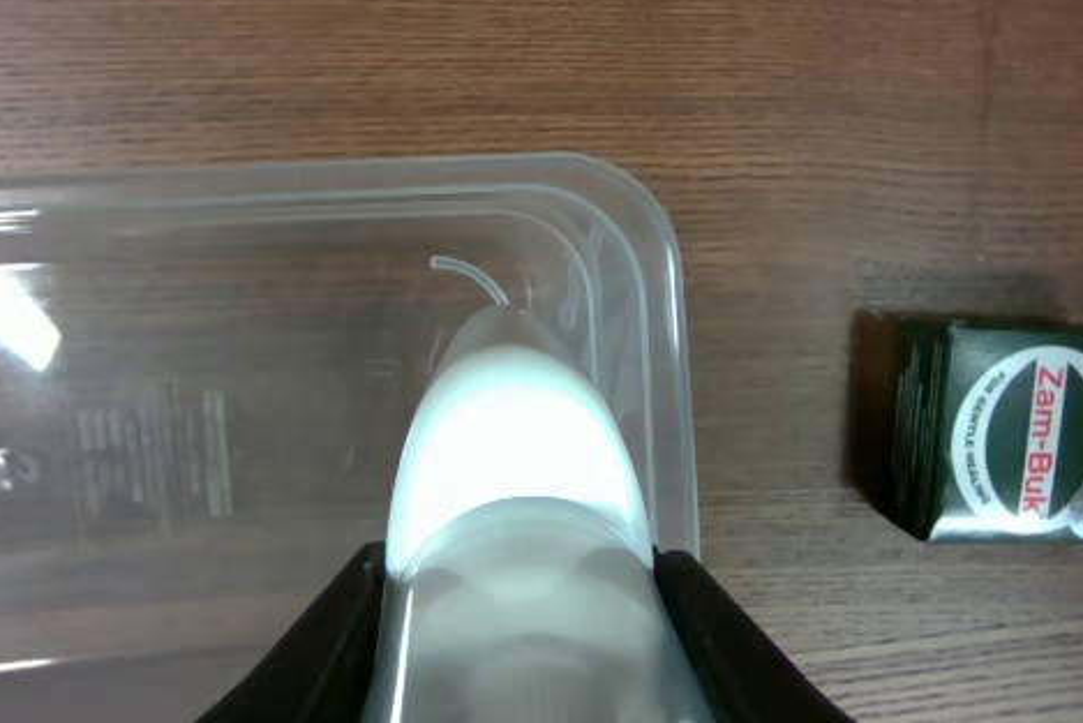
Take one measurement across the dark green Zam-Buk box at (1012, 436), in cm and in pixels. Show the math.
Physical span ≈ 6.3 cm
Edge pixels: (1007, 539), (1019, 322)
Span in the image = √((1019 - 1007)² + (539 - 322)²) = 217 px
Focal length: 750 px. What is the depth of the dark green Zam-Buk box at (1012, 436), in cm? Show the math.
Distance = focal length · physical span / span in the image = 750 · 6.3 / 217 = 21.8 cm
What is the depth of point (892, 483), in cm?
22.9
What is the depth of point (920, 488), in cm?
21.7
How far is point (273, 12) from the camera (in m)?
0.203
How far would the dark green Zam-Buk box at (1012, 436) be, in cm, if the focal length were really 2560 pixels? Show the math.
Distance = focal length · physical span / span in the image = 2560 · 6.3 / 217 = 74.3 cm
